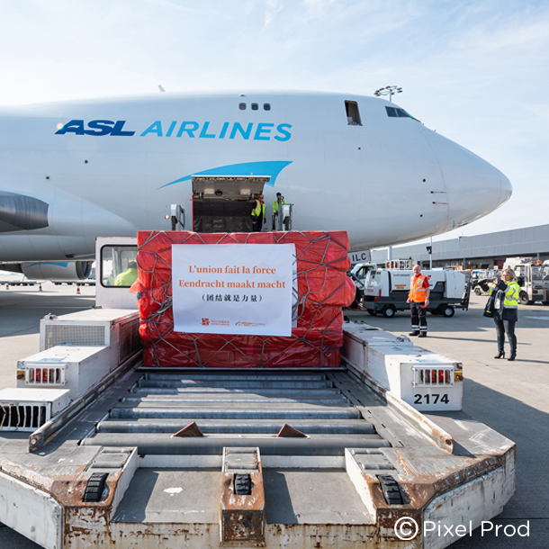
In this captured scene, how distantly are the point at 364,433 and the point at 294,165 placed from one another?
935cm

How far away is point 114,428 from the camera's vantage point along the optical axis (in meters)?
2.90

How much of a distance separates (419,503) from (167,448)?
59.2 inches

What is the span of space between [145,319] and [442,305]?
522 inches

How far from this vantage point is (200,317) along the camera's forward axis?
4.25m

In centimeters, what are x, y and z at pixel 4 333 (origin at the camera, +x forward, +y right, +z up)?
(1034, -686, -150)

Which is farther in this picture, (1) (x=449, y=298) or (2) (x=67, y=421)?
(1) (x=449, y=298)

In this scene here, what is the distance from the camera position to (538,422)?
453 centimetres

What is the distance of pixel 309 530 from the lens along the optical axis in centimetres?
194

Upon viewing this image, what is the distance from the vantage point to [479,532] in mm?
2588

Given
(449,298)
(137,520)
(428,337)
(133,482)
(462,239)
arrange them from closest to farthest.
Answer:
(137,520) → (133,482) → (428,337) → (449,298) → (462,239)

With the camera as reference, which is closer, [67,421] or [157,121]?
[67,421]

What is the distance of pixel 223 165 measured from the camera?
11266mm

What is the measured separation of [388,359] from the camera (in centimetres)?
351

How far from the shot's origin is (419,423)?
2910 mm

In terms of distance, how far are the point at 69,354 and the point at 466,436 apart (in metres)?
3.15

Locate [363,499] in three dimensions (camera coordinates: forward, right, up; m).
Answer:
(2.15, 0.47, -1.19)

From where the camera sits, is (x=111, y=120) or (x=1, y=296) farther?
(x=1, y=296)

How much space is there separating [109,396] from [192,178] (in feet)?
24.1

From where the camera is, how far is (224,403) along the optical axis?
11.3ft

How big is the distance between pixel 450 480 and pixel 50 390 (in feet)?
9.03

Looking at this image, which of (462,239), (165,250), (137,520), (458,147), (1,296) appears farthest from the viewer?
(462,239)

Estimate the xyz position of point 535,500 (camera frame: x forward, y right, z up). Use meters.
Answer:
(2.93, 1.87, -1.63)
